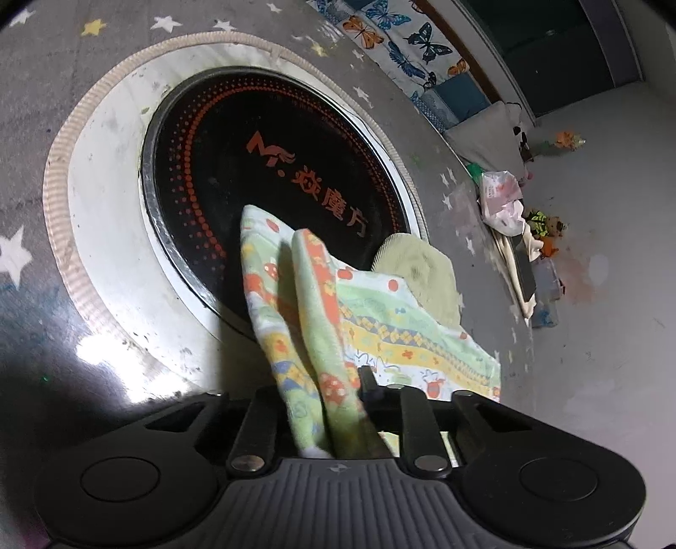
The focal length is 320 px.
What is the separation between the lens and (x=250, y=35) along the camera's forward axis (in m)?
0.205

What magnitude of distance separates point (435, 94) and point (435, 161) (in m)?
1.504

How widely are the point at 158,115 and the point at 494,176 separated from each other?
568 millimetres

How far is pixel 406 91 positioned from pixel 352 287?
5.435 feet

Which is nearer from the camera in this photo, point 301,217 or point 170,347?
point 170,347

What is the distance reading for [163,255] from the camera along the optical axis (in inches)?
5.10

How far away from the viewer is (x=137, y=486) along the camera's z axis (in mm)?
45

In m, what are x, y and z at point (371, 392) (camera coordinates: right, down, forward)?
(0.012, 0.036, 0.113)

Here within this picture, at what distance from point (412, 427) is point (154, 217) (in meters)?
0.141

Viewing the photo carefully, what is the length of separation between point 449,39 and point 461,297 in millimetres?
1871

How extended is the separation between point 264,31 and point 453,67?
5.330 feet

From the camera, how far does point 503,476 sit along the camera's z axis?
51mm

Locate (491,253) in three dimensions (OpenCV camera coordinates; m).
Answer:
(0.260, -0.077, 0.496)

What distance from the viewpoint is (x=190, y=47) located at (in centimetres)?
15.7

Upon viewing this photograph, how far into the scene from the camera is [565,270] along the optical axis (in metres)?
1.584

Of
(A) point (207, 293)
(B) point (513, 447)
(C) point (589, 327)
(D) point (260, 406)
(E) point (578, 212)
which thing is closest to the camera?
(B) point (513, 447)

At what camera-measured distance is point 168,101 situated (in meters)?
0.143

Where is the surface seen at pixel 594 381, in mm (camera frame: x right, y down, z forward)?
(1344, 444, 1214)

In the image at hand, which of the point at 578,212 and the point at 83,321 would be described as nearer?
the point at 83,321

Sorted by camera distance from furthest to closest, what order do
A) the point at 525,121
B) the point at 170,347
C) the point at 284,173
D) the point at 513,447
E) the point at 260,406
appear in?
1. the point at 525,121
2. the point at 284,173
3. the point at 170,347
4. the point at 260,406
5. the point at 513,447

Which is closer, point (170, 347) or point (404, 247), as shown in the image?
point (170, 347)

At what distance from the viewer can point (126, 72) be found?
0.120 meters

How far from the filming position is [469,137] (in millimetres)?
1577
